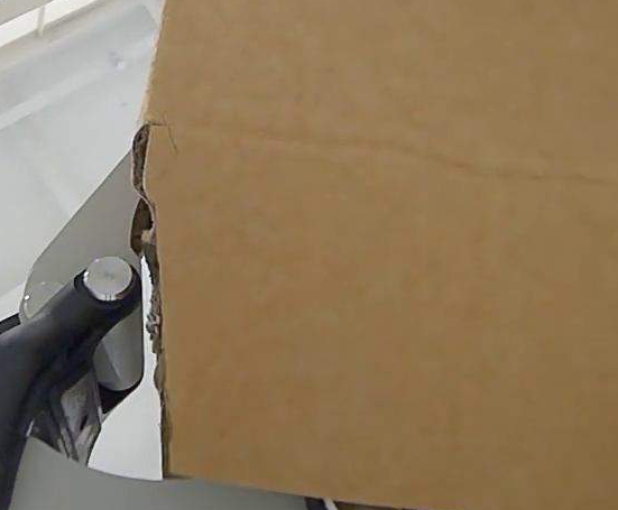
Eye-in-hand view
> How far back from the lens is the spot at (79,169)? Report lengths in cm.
around 377.4 centimeters
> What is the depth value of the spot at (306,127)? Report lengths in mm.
around 68 millimeters
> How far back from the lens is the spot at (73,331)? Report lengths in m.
around 0.080 meters
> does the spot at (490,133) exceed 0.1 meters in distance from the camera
no
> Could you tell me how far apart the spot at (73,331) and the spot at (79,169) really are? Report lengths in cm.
around 411.1 centimeters
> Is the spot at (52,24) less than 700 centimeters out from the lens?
yes
